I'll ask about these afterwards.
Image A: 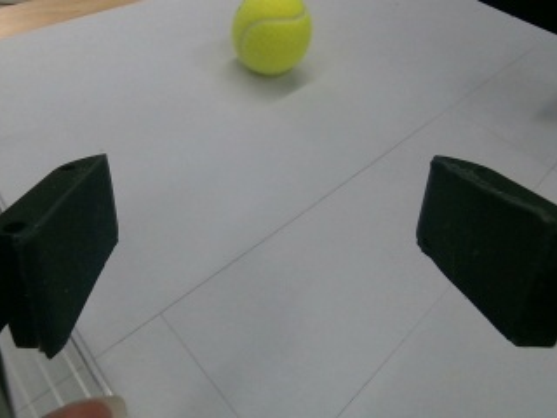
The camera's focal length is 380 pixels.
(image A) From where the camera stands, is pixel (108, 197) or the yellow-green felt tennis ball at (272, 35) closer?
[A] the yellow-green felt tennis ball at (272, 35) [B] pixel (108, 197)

[B] pixel (108, 197)

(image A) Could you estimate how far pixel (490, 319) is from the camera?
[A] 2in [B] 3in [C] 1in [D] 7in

[B] 3in

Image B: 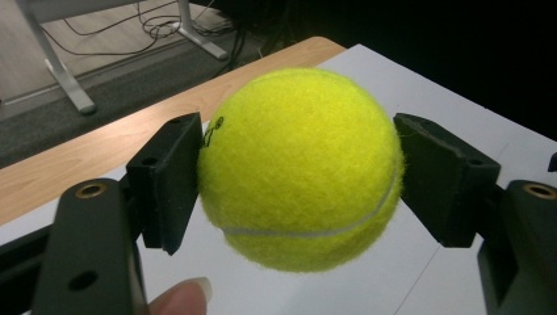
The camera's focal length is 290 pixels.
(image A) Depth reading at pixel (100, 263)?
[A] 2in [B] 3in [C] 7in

[B] 3in

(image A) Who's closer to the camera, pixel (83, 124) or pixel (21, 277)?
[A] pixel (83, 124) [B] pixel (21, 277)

[B] pixel (21, 277)

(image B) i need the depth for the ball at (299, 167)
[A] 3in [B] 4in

[A] 3in

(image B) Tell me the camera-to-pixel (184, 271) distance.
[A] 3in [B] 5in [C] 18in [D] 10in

[D] 10in

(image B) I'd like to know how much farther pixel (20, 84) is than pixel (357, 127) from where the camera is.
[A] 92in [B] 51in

[B] 51in

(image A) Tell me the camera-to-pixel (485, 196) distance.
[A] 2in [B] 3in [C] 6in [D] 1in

[B] 3in

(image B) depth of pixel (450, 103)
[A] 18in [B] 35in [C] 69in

[A] 18in

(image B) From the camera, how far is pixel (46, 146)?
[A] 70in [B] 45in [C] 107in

[B] 45in

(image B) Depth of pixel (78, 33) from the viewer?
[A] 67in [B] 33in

[A] 67in

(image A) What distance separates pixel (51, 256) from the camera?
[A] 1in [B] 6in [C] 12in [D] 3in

[D] 3in

